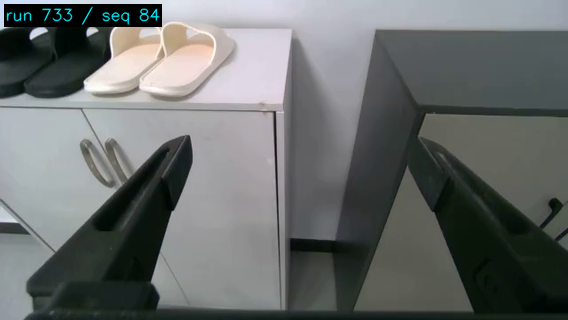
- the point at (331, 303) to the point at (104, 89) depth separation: 45.5 centimetres
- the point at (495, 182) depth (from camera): 39.0 centimetres
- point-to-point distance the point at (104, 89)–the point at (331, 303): 74.4 centimetres
